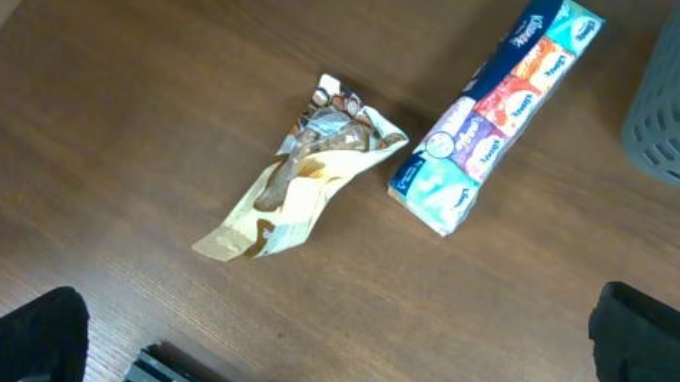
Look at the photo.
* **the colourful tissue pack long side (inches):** 10.5
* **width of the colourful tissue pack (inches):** 2.7
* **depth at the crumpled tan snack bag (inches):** 17.2
